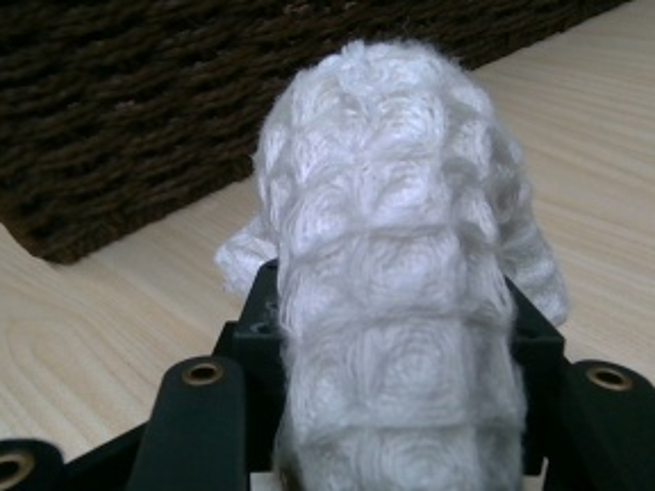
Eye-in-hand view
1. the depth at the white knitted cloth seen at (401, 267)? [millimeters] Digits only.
65
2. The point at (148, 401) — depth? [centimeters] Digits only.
15.4
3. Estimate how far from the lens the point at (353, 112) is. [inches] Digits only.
3.1
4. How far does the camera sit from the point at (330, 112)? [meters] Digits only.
0.079
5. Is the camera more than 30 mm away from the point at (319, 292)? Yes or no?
Yes.
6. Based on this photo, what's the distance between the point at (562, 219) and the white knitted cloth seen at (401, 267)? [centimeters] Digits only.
14.5
